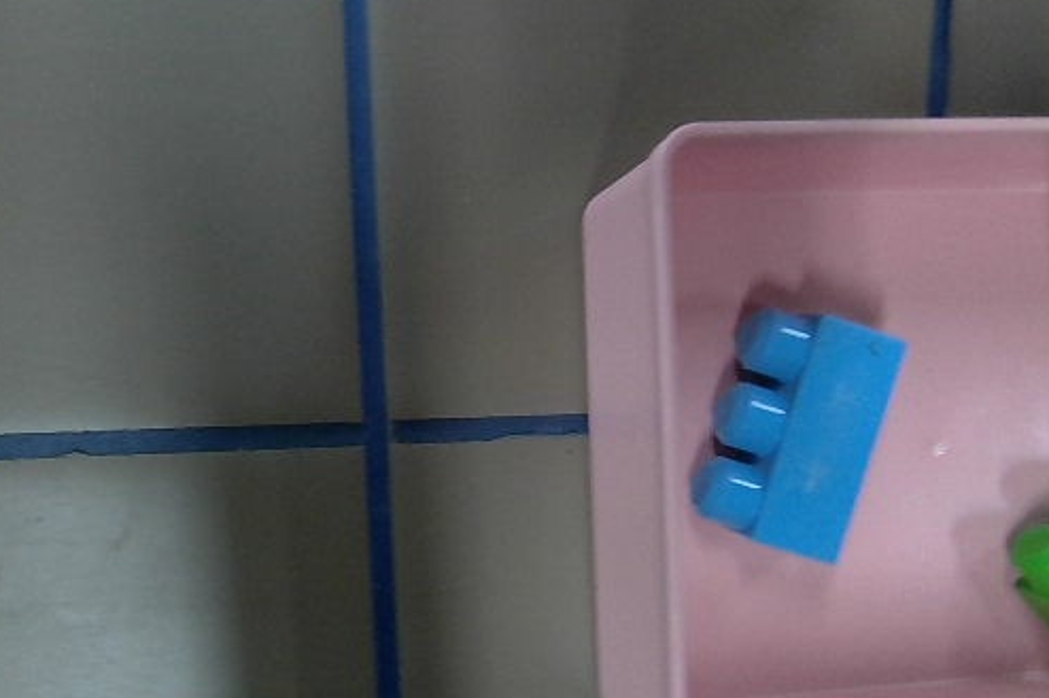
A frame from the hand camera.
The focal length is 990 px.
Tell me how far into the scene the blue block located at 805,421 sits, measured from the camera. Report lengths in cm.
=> 40.4 cm
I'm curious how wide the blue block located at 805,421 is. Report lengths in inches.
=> 2.5 in
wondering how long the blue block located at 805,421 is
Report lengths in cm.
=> 9.5 cm
